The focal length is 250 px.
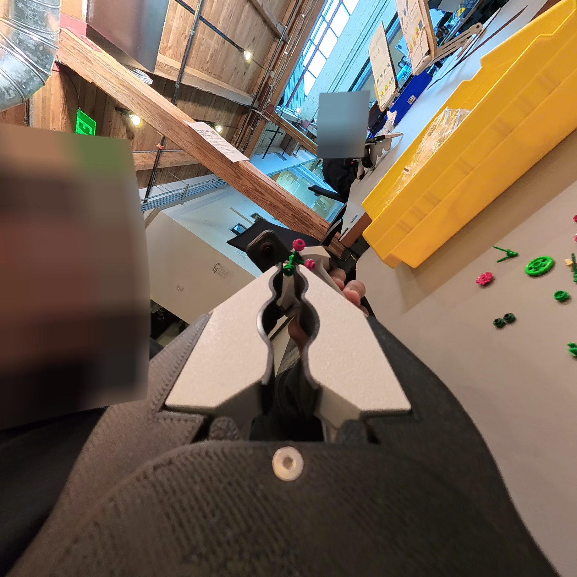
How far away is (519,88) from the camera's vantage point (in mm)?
259

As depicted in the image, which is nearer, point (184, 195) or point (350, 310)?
point (350, 310)

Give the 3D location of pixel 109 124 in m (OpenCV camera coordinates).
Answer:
(-2.182, -1.987, 3.091)

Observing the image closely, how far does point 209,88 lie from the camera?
3.83m

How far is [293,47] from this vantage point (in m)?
4.93

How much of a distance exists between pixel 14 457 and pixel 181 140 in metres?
2.05

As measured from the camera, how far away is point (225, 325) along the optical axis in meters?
0.09

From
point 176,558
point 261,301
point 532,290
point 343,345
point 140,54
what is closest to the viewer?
point 176,558

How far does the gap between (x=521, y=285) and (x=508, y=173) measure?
0.564 feet

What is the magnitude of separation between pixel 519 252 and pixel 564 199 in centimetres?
5.9

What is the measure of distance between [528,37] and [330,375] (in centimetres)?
48.1

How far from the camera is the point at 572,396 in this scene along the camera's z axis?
0.470 ft

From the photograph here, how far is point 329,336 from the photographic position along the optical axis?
8.5 cm

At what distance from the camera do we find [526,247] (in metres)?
0.23

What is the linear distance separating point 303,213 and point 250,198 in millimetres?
413

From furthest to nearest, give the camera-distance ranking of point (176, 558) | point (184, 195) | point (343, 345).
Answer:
point (184, 195), point (343, 345), point (176, 558)

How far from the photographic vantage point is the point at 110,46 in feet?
6.75

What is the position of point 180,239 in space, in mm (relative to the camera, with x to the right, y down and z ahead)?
(-1875, -844, 4382)

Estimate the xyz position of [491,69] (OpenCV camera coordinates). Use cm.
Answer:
(31.3, -33.6, 39.0)

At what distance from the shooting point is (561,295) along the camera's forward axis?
179 millimetres

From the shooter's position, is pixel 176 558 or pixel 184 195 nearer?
pixel 176 558

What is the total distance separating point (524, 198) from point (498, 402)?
0.23 metres

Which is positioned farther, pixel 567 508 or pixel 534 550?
pixel 567 508
